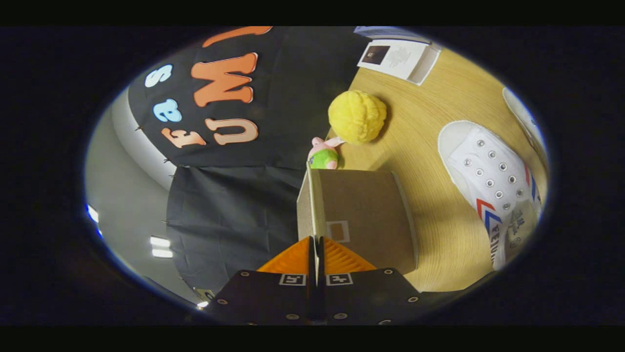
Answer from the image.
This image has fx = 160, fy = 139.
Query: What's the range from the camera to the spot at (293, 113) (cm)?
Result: about 70.5 centimeters
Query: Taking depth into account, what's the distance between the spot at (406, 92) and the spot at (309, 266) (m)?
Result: about 0.316 meters
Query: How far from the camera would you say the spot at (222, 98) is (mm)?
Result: about 551 millimeters
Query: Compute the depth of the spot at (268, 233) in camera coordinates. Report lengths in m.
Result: about 0.969 meters
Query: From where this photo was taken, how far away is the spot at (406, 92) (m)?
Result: about 0.205 meters
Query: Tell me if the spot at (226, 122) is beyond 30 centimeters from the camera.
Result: yes
